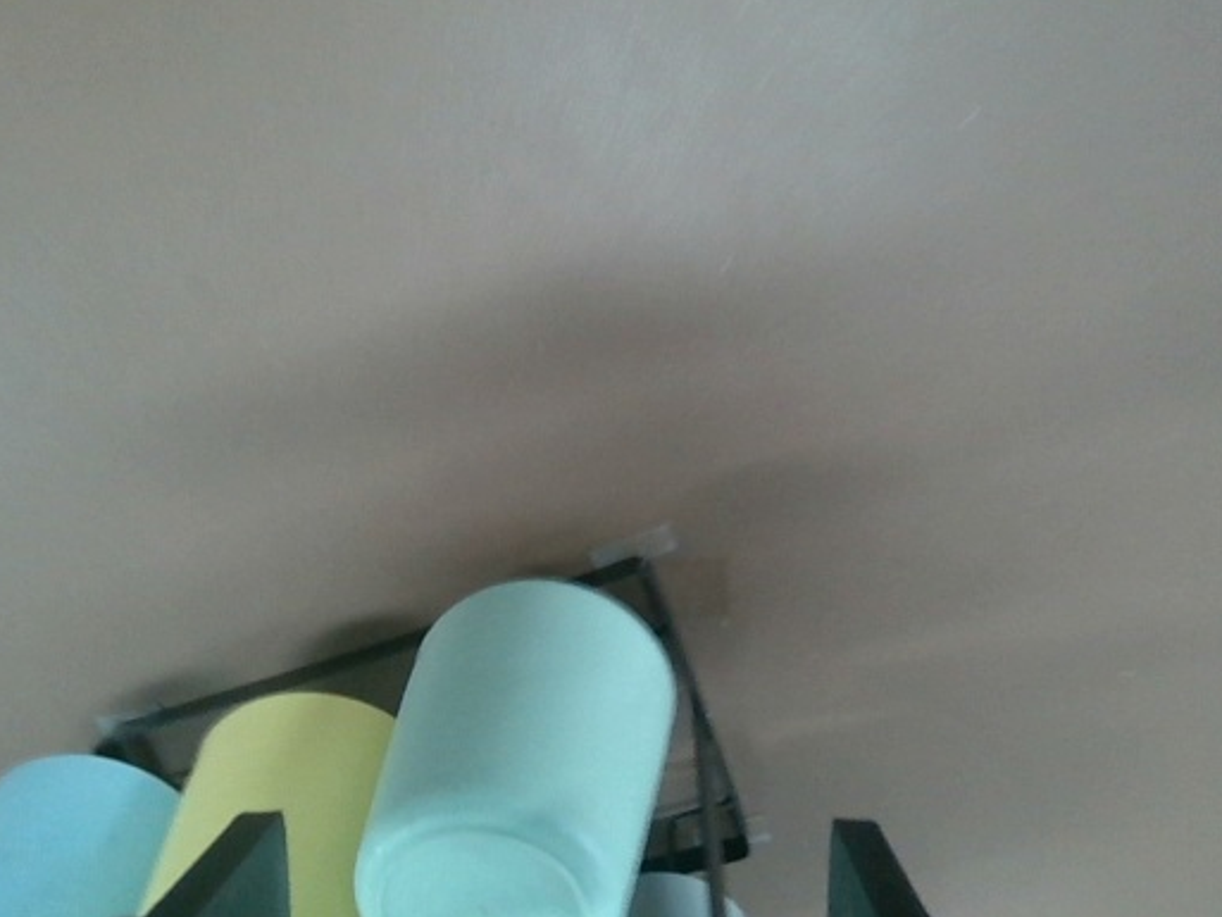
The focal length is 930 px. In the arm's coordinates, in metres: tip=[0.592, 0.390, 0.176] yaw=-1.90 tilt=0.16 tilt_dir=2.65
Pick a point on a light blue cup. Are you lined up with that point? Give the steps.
Light blue cup: pixel (513, 803)
Going straight down, the gripper lands at: (584, 700)
Offset right in the picture ≈ -0.013 m
Offset up in the picture ≈ -0.009 m
Picture right, in the arm's axes = (cos(yaw), sin(yaw)) = (cos(-1.90), sin(-1.90)) = (-0.323, -0.946)
Picture up, in the arm's axes = (-sin(yaw), cos(yaw)) = (0.946, -0.323)
Move = offset right × picture right + offset up × picture up = -0.013 × (-0.323, -0.946) + (-0.009) × (0.946, -0.323) = (-0.004, 0.015) m
New position = tip + move = (0.592, 0.390) + (-0.004, 0.015) = (0.588, 0.405) m
Distance to move = √((-0.004)² + 0.015²) = 0.016 m
Lined up (within 0.02 m)? 0.016 < 0.02, so yes
